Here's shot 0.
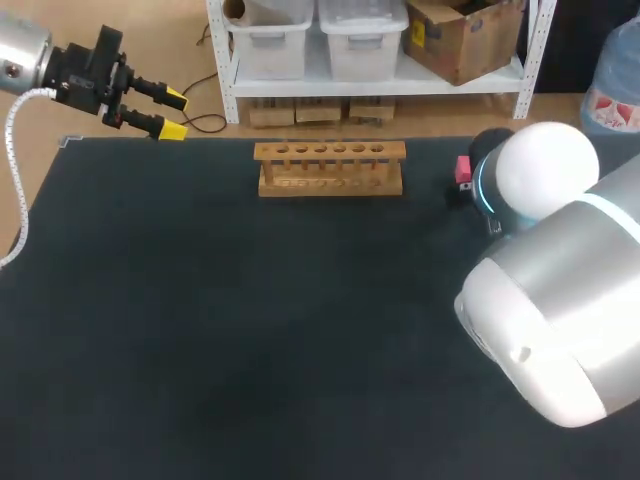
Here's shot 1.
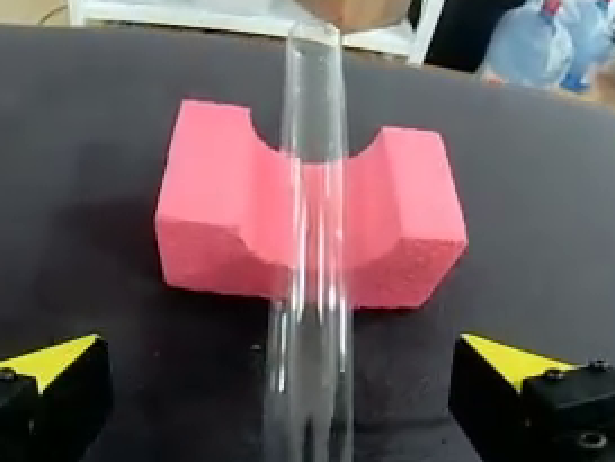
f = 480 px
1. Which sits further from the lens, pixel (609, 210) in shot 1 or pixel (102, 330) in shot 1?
Pixel (609, 210) in shot 1.
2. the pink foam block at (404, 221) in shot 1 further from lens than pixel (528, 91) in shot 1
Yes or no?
No.
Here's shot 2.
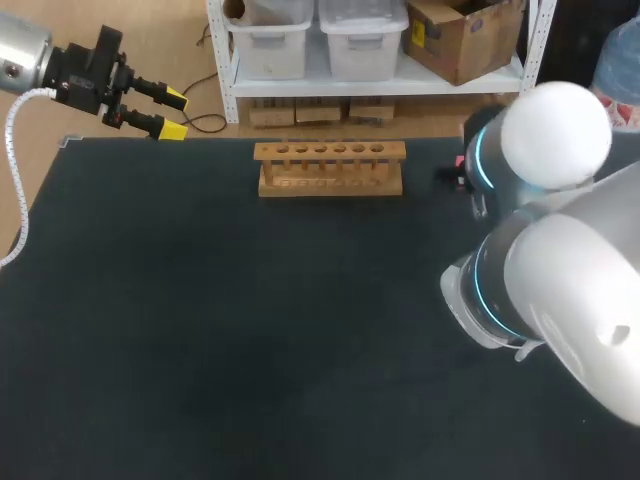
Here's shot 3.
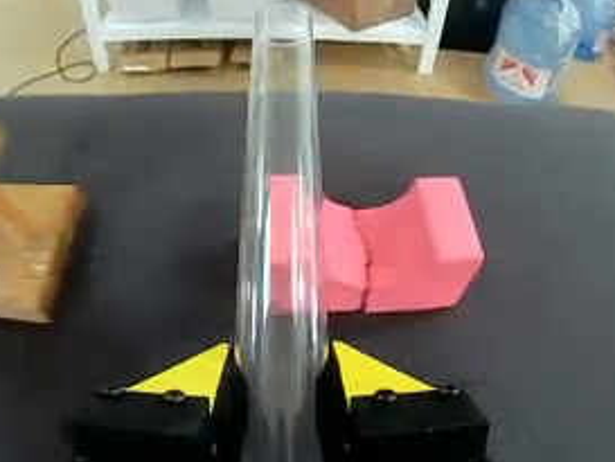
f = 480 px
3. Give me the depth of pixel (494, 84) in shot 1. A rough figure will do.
0.25 metres.
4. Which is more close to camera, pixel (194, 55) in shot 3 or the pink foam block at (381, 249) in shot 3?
The pink foam block at (381, 249) in shot 3.
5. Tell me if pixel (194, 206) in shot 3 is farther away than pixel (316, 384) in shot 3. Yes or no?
Yes.
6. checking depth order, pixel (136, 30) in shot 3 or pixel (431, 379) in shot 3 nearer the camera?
Pixel (431, 379) in shot 3.
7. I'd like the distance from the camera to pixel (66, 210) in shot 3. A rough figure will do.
0.20 metres.
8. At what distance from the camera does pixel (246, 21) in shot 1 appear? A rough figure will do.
1.35 metres.
